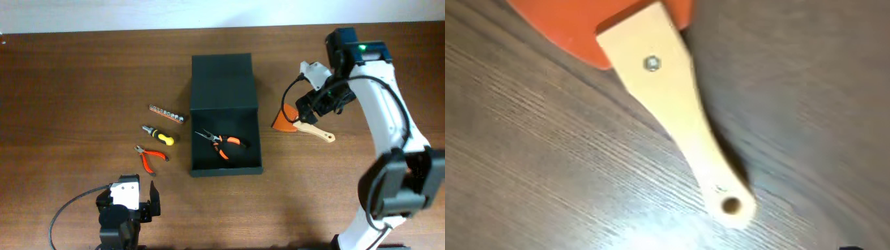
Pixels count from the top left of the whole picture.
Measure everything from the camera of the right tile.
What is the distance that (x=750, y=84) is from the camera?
22.4cm

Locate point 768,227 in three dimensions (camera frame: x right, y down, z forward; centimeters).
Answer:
(5.8, 6.0, 25.8)

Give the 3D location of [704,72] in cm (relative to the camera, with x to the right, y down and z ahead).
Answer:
(1.8, -2.7, 22.1)

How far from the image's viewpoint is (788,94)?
0.226 meters

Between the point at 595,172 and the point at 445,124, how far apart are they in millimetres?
89

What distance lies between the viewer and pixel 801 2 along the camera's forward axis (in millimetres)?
209

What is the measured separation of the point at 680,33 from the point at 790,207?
120mm

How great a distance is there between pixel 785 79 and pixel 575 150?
0.118 metres

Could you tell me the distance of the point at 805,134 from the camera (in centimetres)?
23.6

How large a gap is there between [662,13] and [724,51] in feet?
0.139

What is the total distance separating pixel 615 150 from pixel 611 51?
0.062 m

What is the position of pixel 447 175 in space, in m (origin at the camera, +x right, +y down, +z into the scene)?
(-0.131, 0.030, 0.241)

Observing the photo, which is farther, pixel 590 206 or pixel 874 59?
pixel 590 206

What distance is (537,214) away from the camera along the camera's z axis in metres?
0.252

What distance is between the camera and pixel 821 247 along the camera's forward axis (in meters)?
0.264

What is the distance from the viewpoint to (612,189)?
0.246m

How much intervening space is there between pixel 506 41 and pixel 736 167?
142mm

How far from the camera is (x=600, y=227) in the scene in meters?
0.256

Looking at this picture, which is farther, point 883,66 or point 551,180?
point 551,180

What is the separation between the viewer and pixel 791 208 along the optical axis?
253 mm

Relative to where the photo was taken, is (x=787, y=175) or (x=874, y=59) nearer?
(x=874, y=59)
